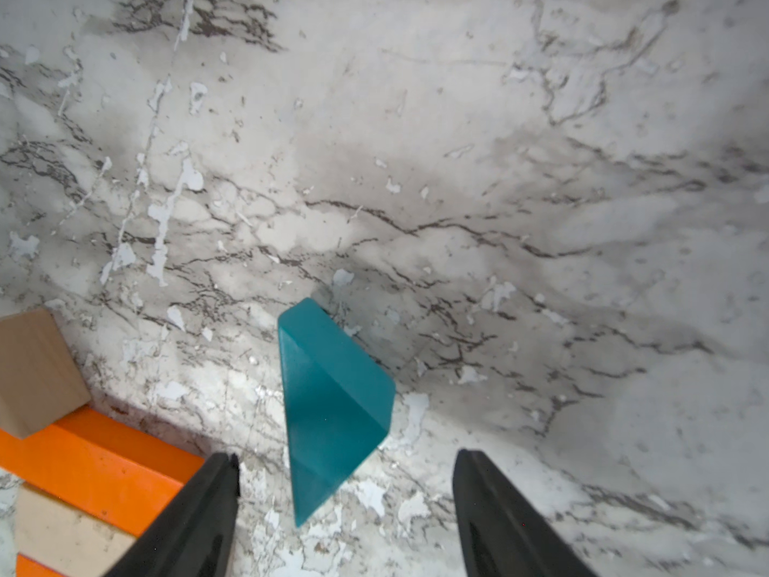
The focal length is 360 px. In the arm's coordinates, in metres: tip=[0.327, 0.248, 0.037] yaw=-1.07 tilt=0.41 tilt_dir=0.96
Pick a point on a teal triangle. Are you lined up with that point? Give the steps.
Teal triangle: at (331, 401)
Going straight down, the gripper lands at: (338, 477)
Gap right in the image: about -0.001 m
Gap up in the image: about 0.020 m
Image right, in the arm's axes = (cos(yaw), sin(yaw)) = (cos(-1.07), sin(-1.07)) = (0.480, -0.877)
Image up, in the arm's axes = (-sin(yaw), cos(yaw)) = (0.877, 0.480)
Move = gap right * image right + gap up * image up = -0.001 * (0.480, -0.877) + 0.020 * (0.877, 0.480) = (0.017, 0.010) m
Goal = tip + move = (0.327, 0.248) + (0.017, 0.010) = (0.344, 0.258) m
Length of the move = sqrt(0.017^2 + 0.010^2) = 0.01972 m
Lined up (within 0.02 m)? 0.01972 < 0.02, so yes
